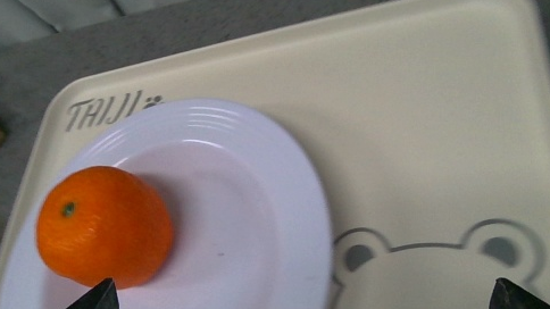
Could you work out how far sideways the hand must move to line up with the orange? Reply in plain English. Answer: That's 0.091 m to the left.
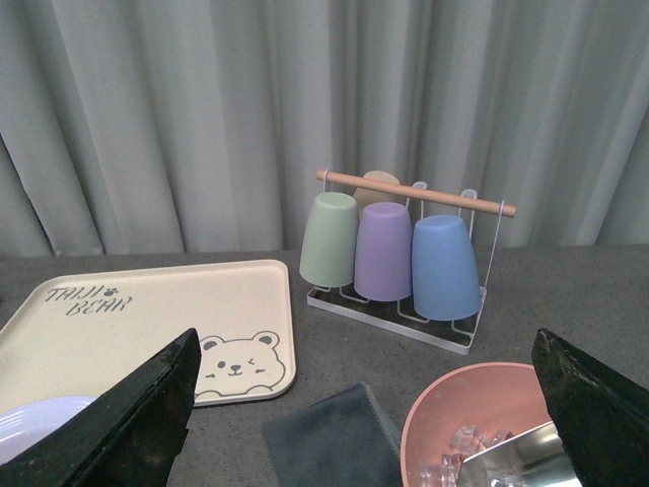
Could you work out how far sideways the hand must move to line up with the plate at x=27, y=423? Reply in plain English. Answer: That's 0.294 m to the left.
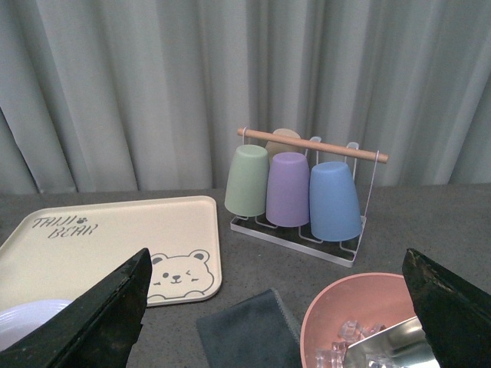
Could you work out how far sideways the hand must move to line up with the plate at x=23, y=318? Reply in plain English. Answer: That's 0.291 m to the left.
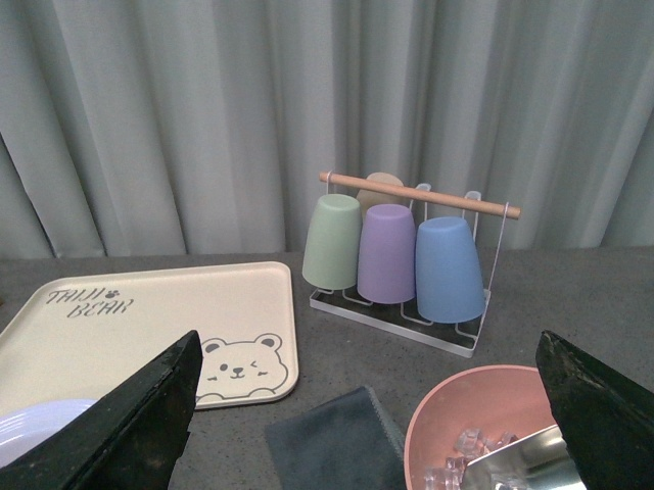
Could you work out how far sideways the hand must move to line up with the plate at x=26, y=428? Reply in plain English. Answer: That's 0.296 m to the left.
